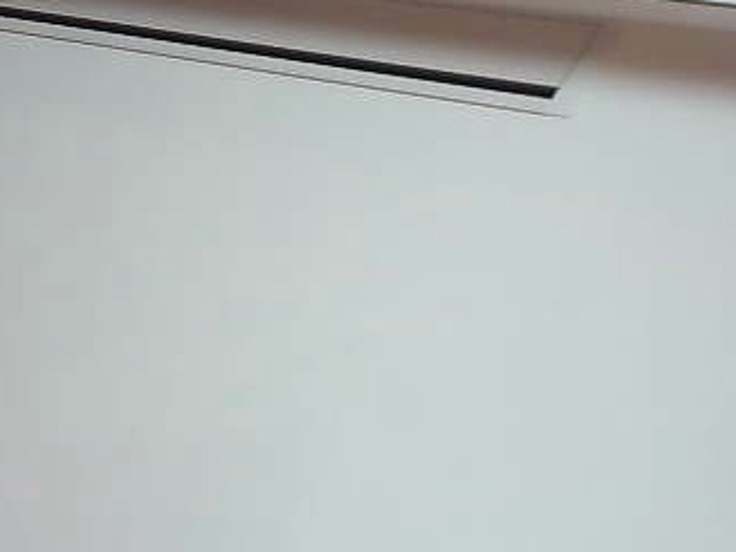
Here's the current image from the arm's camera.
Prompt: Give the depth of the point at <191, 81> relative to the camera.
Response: Its depth is about 0.554 metres.

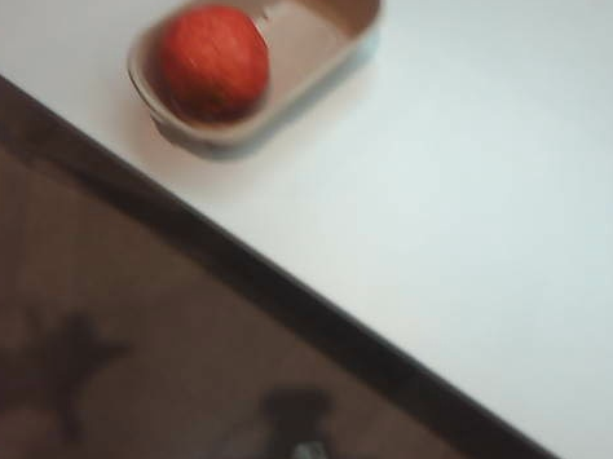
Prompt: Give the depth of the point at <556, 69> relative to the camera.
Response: Its depth is about 0.461 metres.

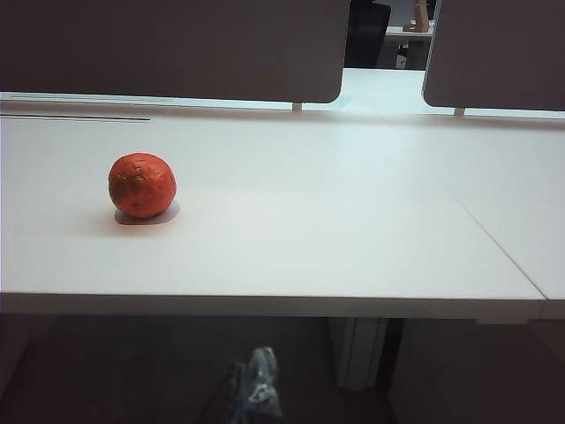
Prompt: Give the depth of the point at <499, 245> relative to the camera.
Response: Its depth is about 0.457 metres.

